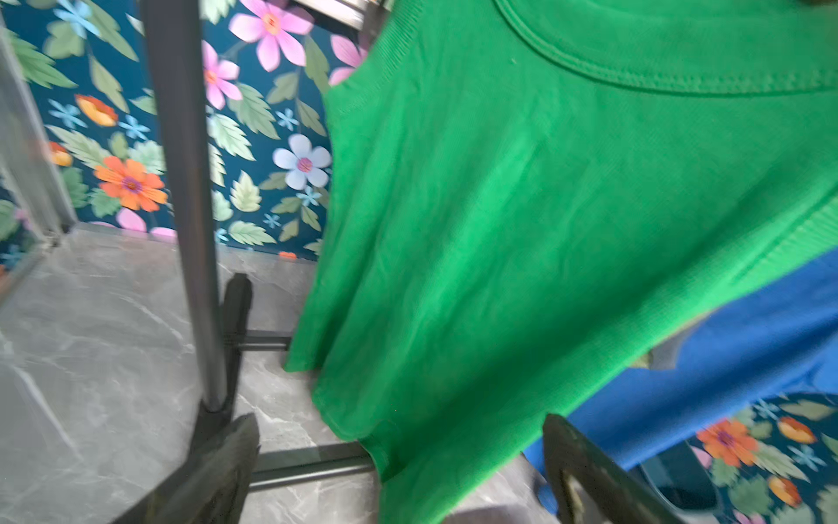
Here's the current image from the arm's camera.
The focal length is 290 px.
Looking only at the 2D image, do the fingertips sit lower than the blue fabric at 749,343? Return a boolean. True
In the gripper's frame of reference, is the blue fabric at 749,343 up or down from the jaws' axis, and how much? 0.093 metres down
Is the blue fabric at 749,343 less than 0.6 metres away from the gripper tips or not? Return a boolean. True
